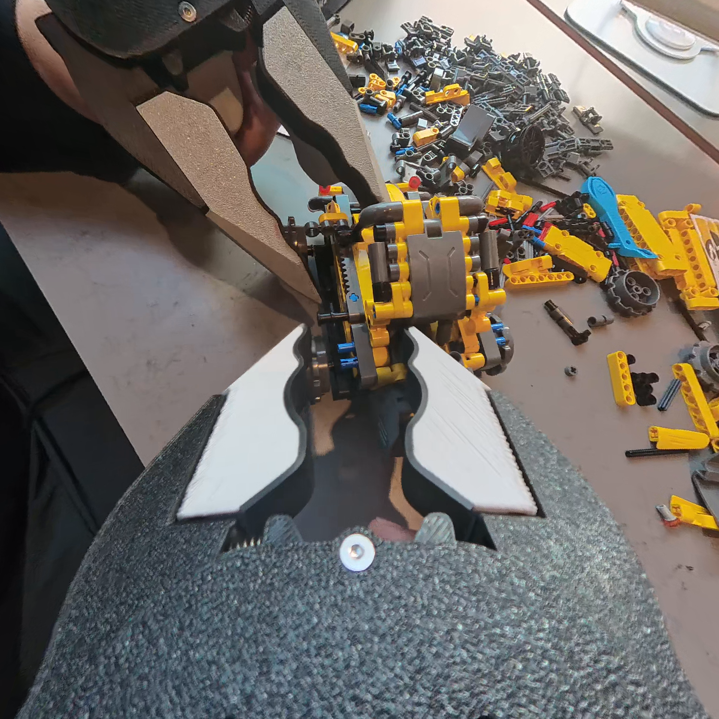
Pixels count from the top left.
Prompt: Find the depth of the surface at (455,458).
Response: Estimated at 7.3 centimeters.

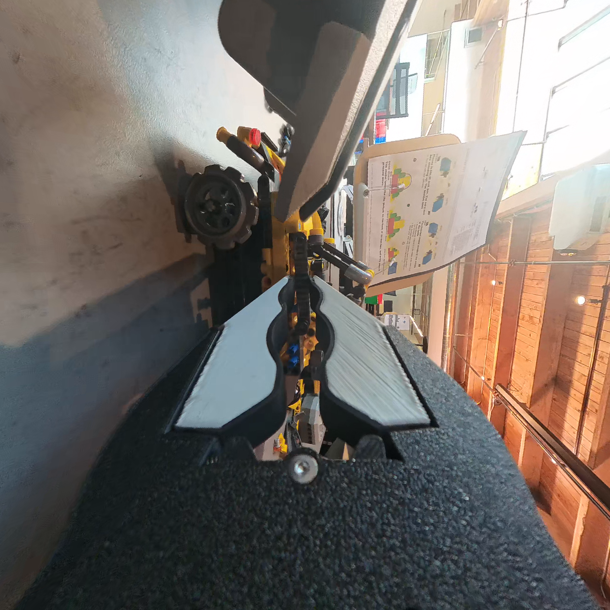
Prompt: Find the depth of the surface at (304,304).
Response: Estimated at 14.0 centimeters.

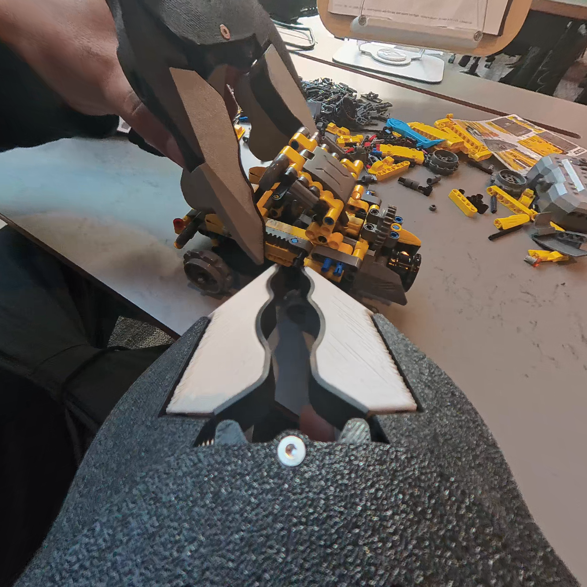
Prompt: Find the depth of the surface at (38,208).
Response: Estimated at 23.2 centimeters.

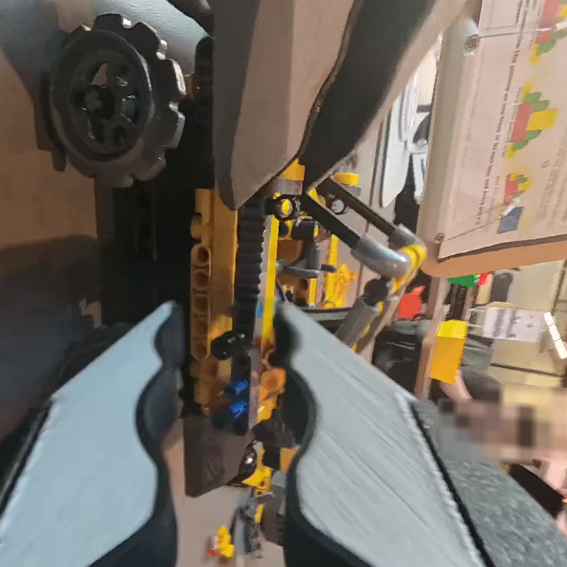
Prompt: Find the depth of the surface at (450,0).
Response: Estimated at 12.1 centimeters.

